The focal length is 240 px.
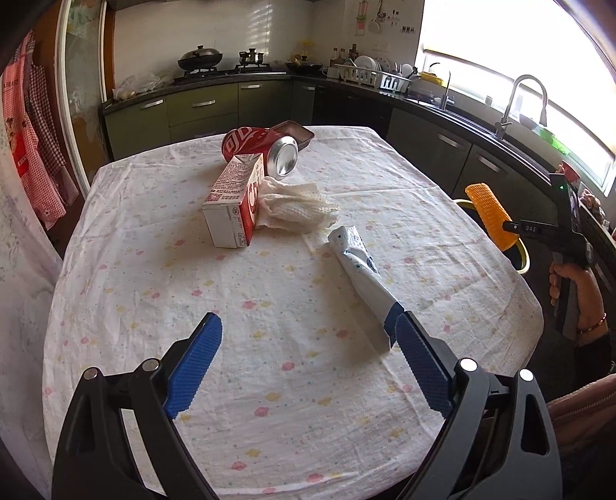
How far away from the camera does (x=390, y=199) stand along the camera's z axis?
0.32m

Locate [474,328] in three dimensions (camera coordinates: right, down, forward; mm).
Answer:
(166, 73, 181)

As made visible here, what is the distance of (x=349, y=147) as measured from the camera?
439 mm

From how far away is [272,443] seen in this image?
0.372ft

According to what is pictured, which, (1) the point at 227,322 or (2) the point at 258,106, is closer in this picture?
(1) the point at 227,322

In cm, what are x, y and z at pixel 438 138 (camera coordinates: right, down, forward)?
(51.9, -45.0, 73.7)

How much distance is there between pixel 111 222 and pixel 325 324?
297 millimetres

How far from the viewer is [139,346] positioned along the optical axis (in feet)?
0.47

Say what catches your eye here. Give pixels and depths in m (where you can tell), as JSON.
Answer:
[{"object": "red can", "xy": [262, 148]}, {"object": "crumpled white tissue", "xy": [297, 210], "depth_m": 0.240}, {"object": "brown tray", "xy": [297, 133]}, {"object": "white flowered cloth", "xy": [270, 308], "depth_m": 0.186}]

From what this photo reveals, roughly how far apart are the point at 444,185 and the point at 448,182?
2.9cm

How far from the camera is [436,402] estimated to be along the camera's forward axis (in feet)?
0.20

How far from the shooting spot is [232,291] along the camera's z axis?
193 mm

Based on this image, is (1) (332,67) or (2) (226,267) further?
(1) (332,67)

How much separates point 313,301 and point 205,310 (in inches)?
3.53

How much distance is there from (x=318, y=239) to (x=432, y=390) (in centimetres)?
19.4

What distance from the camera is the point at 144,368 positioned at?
6.2 centimetres

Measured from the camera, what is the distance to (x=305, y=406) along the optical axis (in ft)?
0.44

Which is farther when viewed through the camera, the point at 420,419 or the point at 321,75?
the point at 321,75
